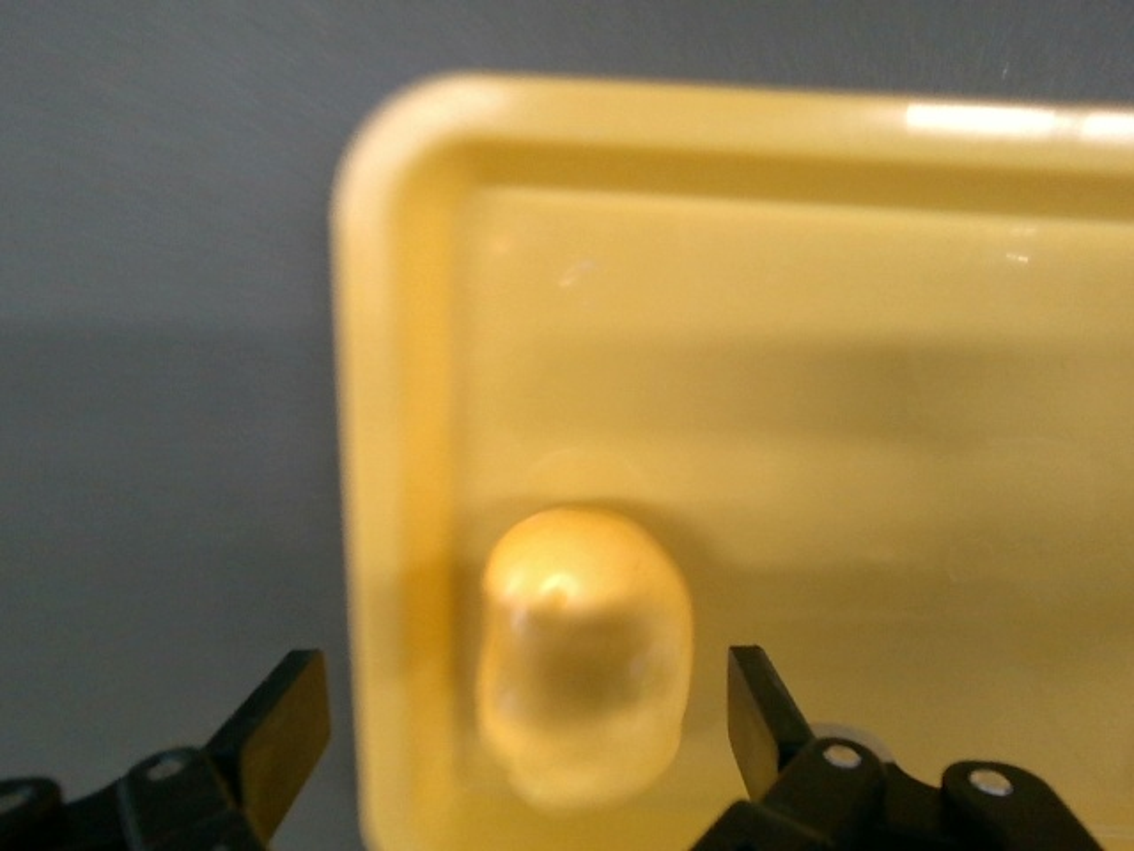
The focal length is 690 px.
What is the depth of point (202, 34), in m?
0.19
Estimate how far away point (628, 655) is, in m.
0.18
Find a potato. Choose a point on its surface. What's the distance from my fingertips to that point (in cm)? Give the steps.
Where the fingertips would meet: pixel (529, 692), depth ≈ 16.4 cm
Potato: pixel (585, 658), depth ≈ 18.5 cm
Forward = object depth - fingertip depth = 18.5 - 16.4 = 2.1 cm
Right of the fingertips ≈ 1.4 cm
Down from the fingertips ≈ -0.2 cm
Distance = √(forward² + right² + down²) = √(2.1² + 1.4² + (-0.2)²) = 2.5 cm
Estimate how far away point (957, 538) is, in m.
0.22
